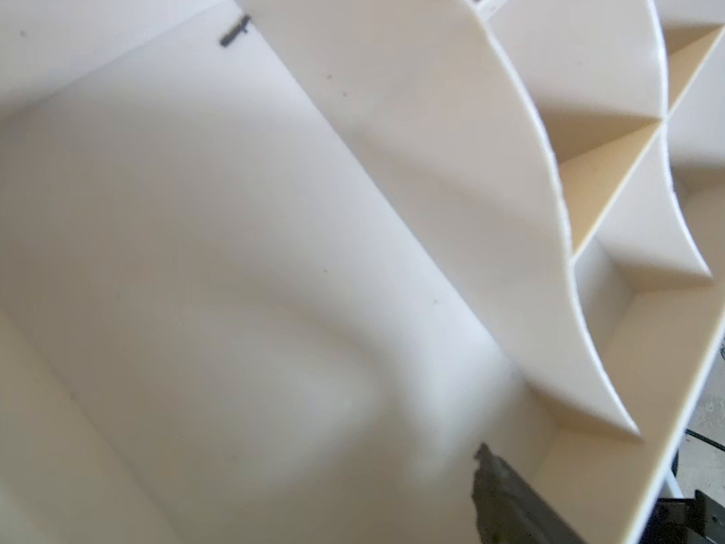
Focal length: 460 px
Q1. aligned with the beige organizer near (229,292) within 2 inches? (Y/N)
A1. Y

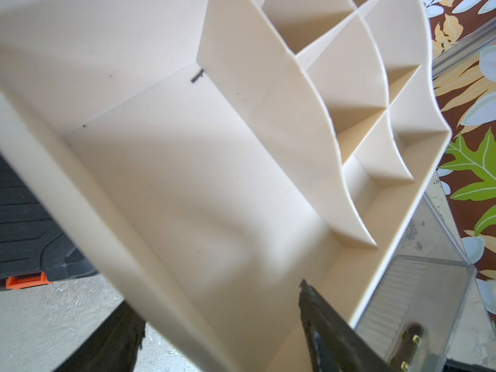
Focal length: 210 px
Q2. aligned with the beige organizer near (241,182) within 0.7 inches? (Y/N)
A2. N

